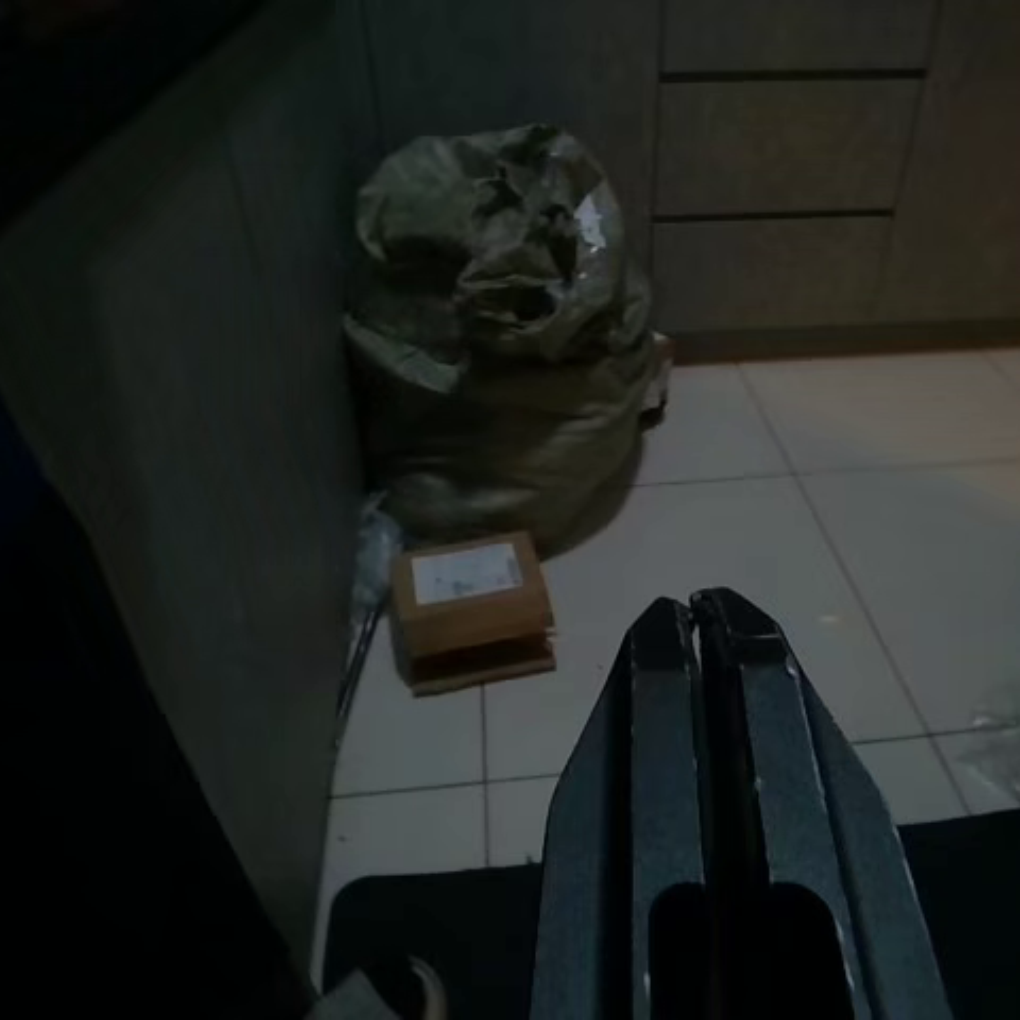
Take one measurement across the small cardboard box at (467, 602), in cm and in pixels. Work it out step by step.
Actual size ≈ 19.5 cm
Edge pixels: (457, 544), (482, 682)
Apparent size = √((482 - 457)² + (682 - 544)²) = 140 px
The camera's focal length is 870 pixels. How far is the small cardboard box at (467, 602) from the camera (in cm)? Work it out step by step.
Distance = focal length × actual size / apparent size = 870 × 19.5 / 140 = 121.2 cm
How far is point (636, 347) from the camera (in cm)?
133.6
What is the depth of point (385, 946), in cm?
88.5
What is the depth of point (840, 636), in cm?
124.0
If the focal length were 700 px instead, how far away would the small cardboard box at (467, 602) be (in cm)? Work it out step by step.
Distance = focal length × actual size / apparent size = 700 × 19.5 / 140 = 97.5 cm
